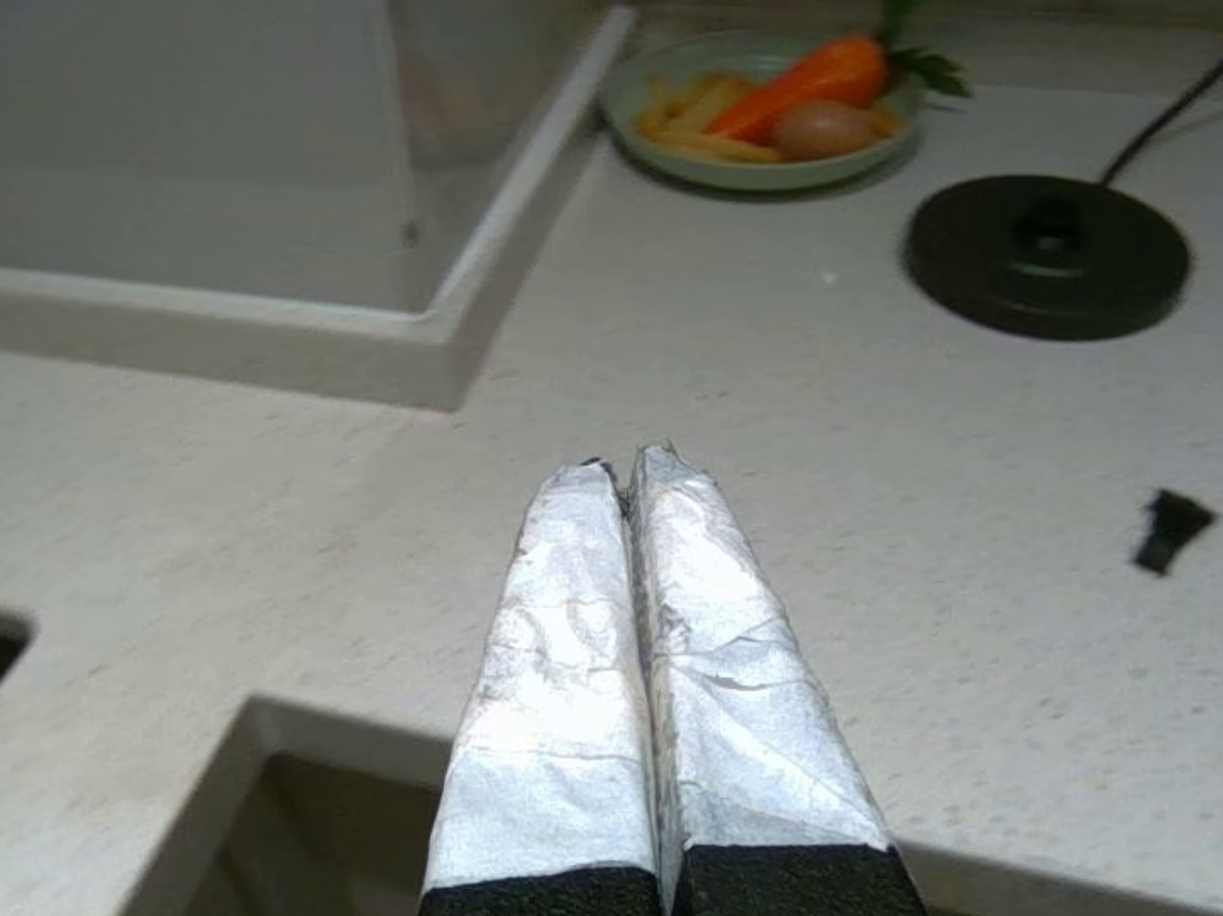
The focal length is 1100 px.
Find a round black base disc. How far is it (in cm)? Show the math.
Location: (1044, 254)
Endpoints: (909, 234), (1184, 280)
Apparent size = sqrt((1184 - 909)^2 + (280 - 234)^2) = 279 px
Physical size: about 13.2 cm
Depth = focal length * physical size / apparent size = 1100 * 13.2 / 279 = 52.0 cm
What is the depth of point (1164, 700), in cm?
38.5
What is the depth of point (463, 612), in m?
0.436
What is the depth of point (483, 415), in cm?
51.9
